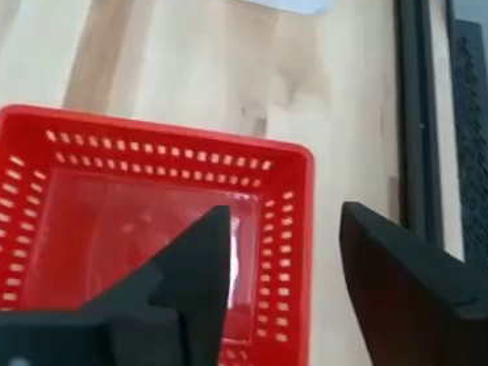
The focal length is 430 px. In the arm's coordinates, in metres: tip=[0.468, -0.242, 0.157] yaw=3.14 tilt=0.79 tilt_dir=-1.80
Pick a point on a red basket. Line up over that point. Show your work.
Red basket: pixel (134, 227)
Where the gripper would land: (204, 287)
Error right in the image ≈ -0.043 m
Error up in the image ≈ 0.033 m
Image right, in the arm's axes = (cos(yaw), sin(yaw)) = (cos(3.14), sin(3.14)) = (-1.000, 0.002)
Image up, in the arm's axes = (-sin(yaw), cos(yaw)) = (-0.002, -1.000)
Move = error right * image right + error up * image up = -0.043 * (-1.000, 0.002) + 0.033 * (-0.002, -1.000) = (0.043, -0.033) m
Goal = tip + move = (0.468, -0.242) + (0.043, -0.033) = (0.511, -0.275) m
Distance to move = sqrt(0.043^2 + (-0.033)^2) = 0.054 m
Lined up before the move (within 0.02 m)? 0.054 >= 0.02, so no
